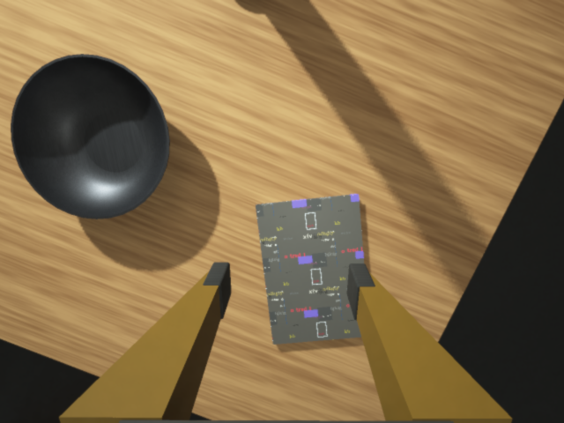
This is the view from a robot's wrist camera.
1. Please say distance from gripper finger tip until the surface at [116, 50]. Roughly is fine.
409 mm
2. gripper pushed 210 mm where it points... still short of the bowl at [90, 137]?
yep
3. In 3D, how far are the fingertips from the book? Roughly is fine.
258 mm
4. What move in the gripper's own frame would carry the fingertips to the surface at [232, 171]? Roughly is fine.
left: 80 mm / up: 8 mm / forward: 266 mm
